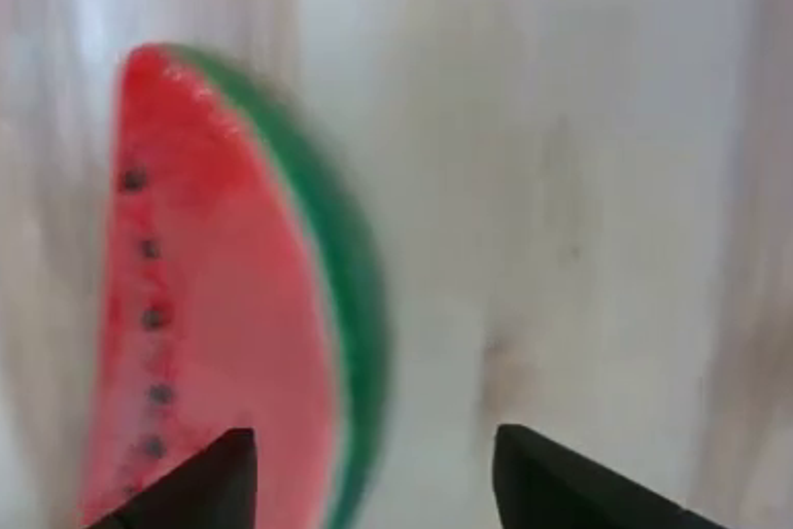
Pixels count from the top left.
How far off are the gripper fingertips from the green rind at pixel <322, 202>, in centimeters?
6.0 cm
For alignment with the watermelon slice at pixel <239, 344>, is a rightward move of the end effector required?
nope
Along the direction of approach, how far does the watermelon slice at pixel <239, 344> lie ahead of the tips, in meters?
0.040 m
